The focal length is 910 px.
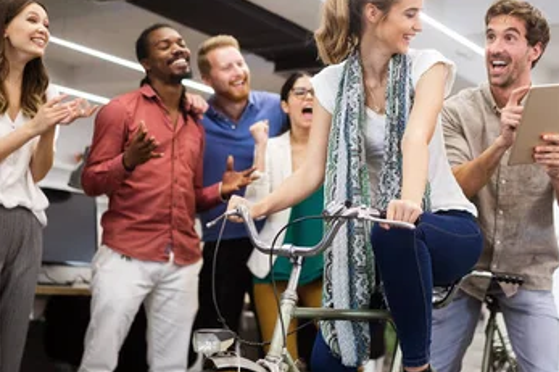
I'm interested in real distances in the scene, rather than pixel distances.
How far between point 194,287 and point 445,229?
1455 mm

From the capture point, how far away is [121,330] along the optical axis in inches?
119

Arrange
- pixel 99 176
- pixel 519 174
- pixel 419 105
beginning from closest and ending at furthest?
1. pixel 419 105
2. pixel 519 174
3. pixel 99 176

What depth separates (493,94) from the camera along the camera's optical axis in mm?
2602

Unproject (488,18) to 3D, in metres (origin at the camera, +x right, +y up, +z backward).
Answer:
(0.60, 0.48, -2.55)

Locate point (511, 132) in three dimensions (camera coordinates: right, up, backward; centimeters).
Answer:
(59, 13, -226)

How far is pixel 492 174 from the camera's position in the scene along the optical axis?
2.44 m

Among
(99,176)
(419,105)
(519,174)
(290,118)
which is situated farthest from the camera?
(290,118)

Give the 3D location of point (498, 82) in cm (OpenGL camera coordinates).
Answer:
(63, 30, -256)

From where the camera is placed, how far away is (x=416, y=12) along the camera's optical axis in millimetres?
2033

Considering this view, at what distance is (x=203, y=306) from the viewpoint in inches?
137

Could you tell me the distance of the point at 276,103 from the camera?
3.82m

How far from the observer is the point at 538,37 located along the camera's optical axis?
8.35ft

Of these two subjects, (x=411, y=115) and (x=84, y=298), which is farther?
(x=84, y=298)

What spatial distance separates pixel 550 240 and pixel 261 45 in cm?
513

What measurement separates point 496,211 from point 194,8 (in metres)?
4.42

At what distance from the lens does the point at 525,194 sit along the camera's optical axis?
8.32 feet

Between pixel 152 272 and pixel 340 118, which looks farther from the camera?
pixel 152 272

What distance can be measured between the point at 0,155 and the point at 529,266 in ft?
4.92

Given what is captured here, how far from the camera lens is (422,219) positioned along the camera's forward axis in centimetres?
188

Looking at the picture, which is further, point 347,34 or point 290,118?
point 290,118

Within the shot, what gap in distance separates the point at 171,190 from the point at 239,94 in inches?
23.7

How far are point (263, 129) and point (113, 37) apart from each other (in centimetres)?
364
